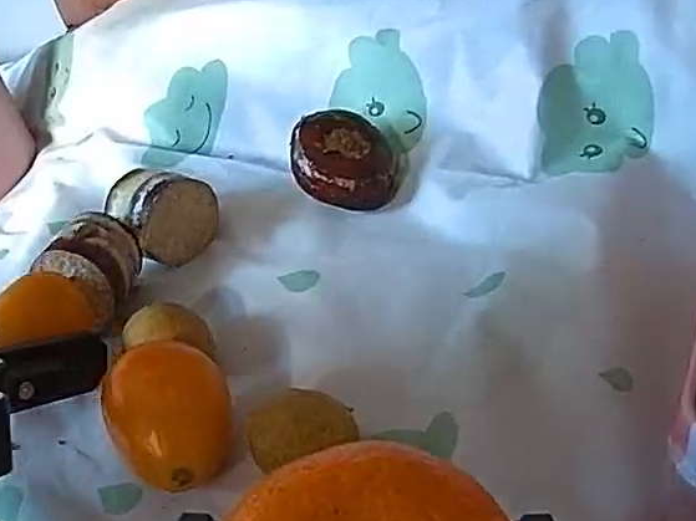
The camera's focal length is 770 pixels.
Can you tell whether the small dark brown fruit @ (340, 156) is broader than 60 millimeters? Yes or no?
No.
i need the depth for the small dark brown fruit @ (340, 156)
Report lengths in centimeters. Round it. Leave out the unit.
27
